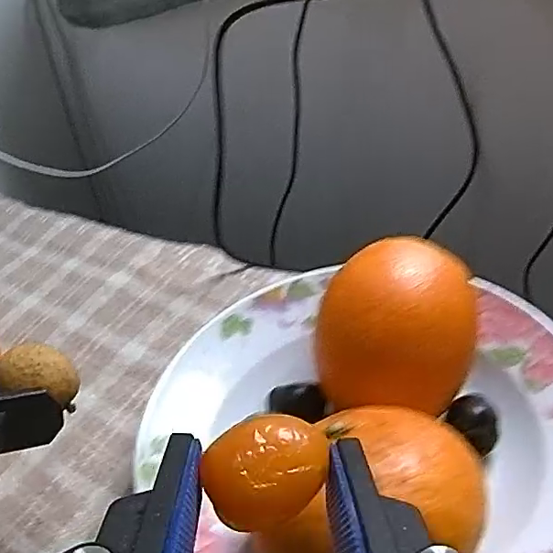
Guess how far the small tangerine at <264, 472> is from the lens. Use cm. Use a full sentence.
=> The small tangerine at <264, 472> sits 11.0 cm from the camera.
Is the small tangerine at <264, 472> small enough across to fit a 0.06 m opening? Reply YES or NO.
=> YES
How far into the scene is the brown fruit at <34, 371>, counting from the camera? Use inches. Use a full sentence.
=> Along the camera's viewing axis, the brown fruit at <34, 371> is 6.8 in out.
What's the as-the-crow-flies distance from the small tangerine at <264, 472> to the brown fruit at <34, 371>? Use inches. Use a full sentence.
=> The vector from the small tangerine at <264, 472> to the brown fruit at <34, 371> has a length of 3.9 in.
